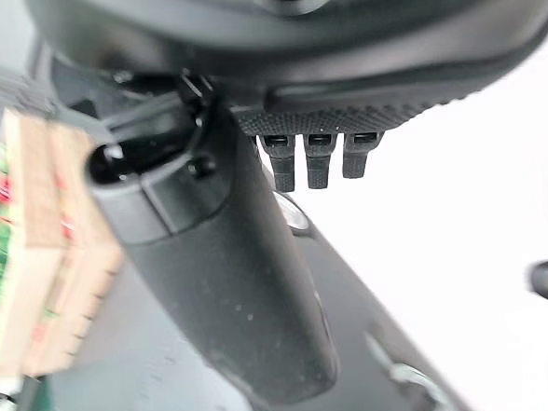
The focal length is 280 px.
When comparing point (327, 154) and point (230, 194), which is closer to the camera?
point (230, 194)

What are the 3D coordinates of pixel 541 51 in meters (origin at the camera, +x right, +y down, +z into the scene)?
(0.431, -0.248, 0.459)

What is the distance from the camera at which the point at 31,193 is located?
1.573 feet

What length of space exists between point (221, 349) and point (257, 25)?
0.222ft

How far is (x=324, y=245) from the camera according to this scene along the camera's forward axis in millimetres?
670

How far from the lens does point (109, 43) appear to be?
0.147ft

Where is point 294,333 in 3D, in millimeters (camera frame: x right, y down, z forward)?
(5, 34, 75)

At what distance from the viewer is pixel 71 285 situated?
18.30 inches

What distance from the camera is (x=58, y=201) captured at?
1.623 ft

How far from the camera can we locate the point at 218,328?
2.62 inches

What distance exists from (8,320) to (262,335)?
1.890 ft

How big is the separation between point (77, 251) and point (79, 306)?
12.6cm

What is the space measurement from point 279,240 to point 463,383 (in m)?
0.597

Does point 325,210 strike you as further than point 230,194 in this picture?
Yes

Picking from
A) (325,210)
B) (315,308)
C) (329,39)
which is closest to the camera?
(329,39)

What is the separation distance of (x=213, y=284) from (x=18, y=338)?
633 mm

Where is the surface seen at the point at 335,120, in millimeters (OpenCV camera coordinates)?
(16, -22, 73)

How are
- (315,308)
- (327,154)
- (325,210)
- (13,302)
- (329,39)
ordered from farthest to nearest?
1. (325,210)
2. (13,302)
3. (327,154)
4. (315,308)
5. (329,39)

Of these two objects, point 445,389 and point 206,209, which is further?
point 445,389

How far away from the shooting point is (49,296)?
18.15 inches

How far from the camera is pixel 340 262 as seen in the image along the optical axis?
64.8cm

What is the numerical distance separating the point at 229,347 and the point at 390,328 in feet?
1.892

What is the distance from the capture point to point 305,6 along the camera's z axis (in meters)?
0.041
